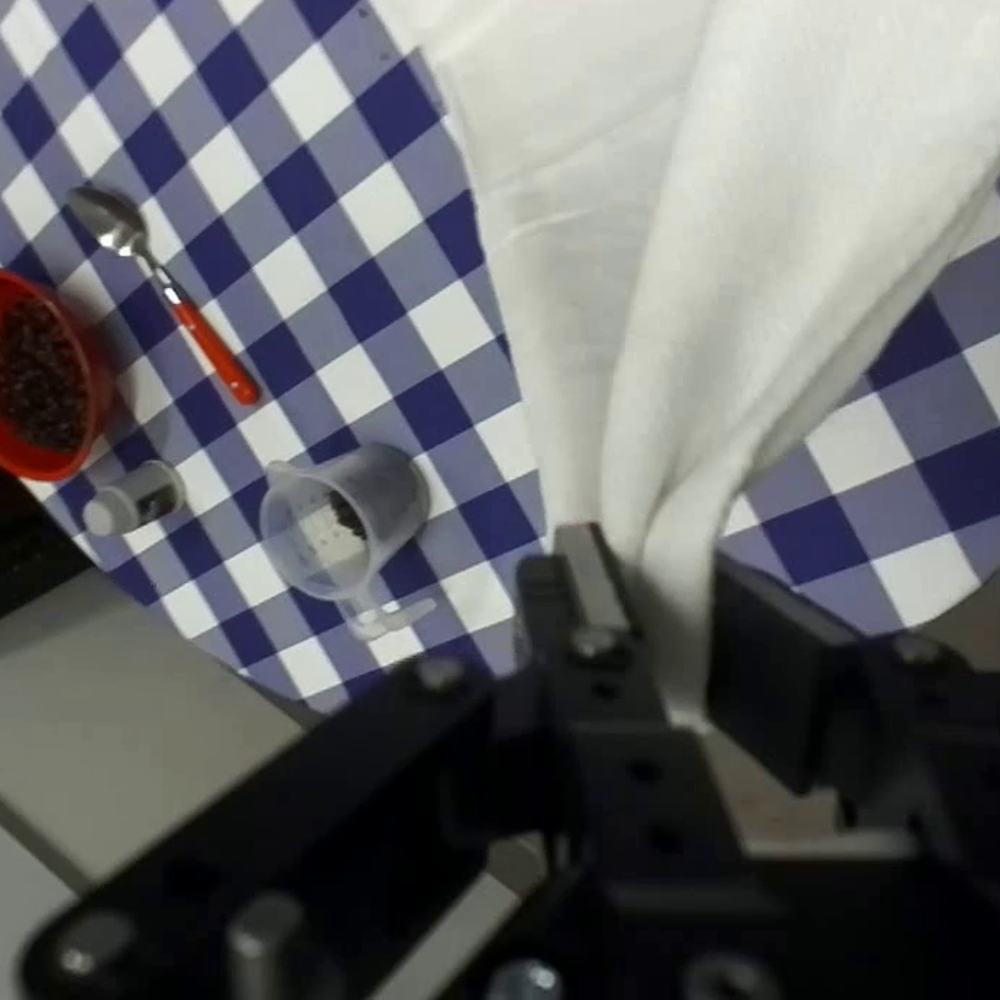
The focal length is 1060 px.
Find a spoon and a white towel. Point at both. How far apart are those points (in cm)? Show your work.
Spoon: at (102, 209), depth: about 73.7 cm
White towel: at (759, 235), depth: about 16.1 cm
Difference across the image: about 32.1 cm
Depth difference = 73.7 - 16.1 = 57.6 cm
Straight-line distance = sqrt(difference across the image^2 + depth difference^2) = sqrt(32.1^2 + 57.6^2) = 65.9 cm
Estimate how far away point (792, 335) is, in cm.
16.0
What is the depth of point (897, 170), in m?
0.156
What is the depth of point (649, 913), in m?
0.082
